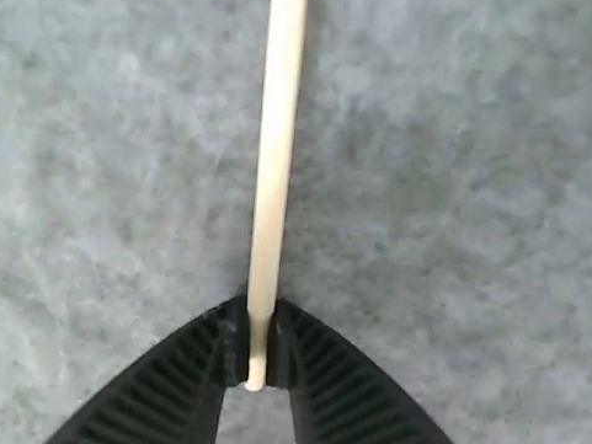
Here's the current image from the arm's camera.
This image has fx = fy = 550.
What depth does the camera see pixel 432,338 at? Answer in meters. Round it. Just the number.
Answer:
0.12
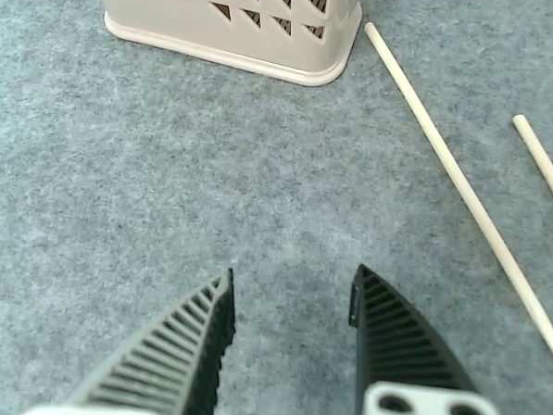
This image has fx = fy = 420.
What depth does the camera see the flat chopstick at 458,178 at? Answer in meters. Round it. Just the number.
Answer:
0.20
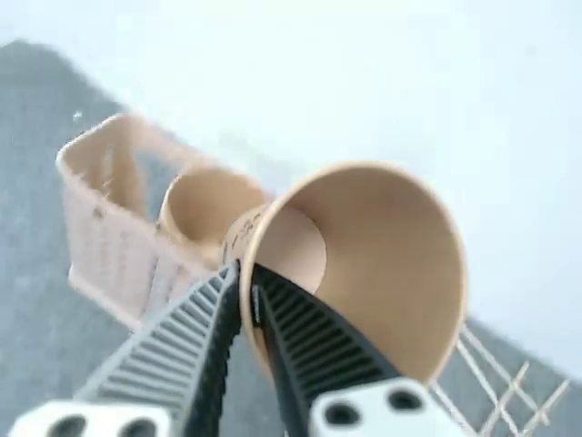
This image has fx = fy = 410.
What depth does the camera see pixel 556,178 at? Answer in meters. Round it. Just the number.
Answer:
0.39
